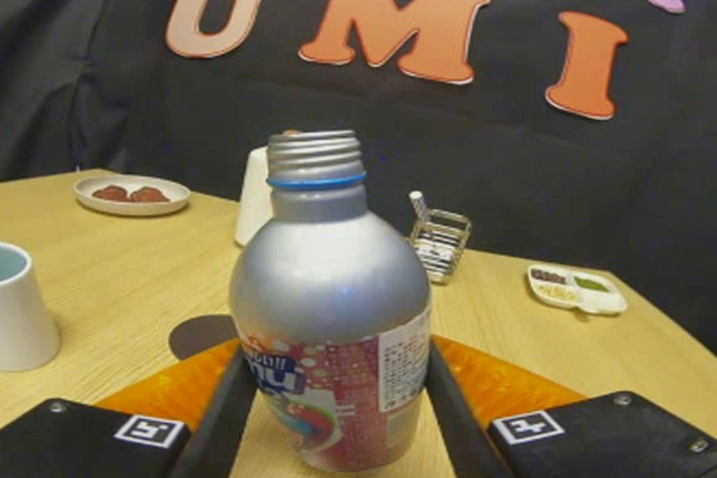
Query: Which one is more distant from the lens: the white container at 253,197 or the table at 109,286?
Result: It would be the white container.
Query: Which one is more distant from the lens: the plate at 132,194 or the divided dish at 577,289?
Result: It would be the plate.
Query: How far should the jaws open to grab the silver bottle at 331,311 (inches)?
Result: Just about 2.3 in.
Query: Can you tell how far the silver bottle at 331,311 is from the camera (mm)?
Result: I'd estimate 100 mm.
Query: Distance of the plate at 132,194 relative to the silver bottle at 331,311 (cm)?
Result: Somewhere around 64.3 cm.
